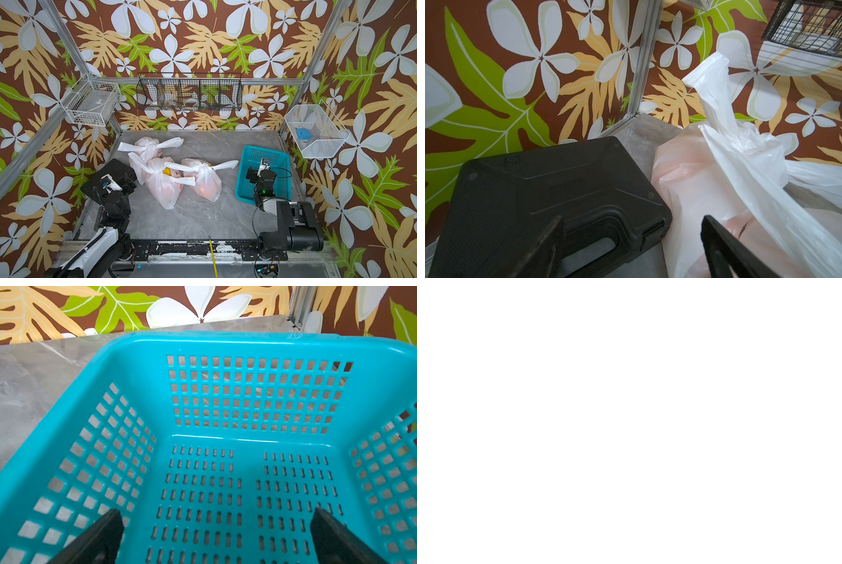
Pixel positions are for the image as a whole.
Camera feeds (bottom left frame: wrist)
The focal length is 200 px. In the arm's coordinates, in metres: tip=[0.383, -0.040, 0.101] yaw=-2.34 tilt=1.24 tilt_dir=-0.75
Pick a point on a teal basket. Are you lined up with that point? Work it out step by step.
Teal basket: pixel (240, 338)
Where the gripper would land if lowered vertically: (219, 558)
Gap right in the picture ≈ 0.020 m
Gap up in the picture ≈ 0.123 m
Picture right, in the arm's axes = (cos(yaw), sin(yaw)) = (cos(-2.34), sin(-2.34)) = (-0.696, -0.718)
Picture up, in the arm's axes = (-sin(yaw), cos(yaw)) = (0.718, -0.696)
Move = gap right × picture right + gap up × picture up = 0.020 × (-0.696, -0.718) + 0.123 × (0.718, -0.696) = (0.074, -0.100) m
New position = tip + move = (0.383, -0.040) + (0.074, -0.100) = (0.457, -0.140) m
Length of the move = √(0.074² + (-0.100)²) = 0.124 m
Lined up (within 0.02 m)? 0.124 ≥ 0.02, so no
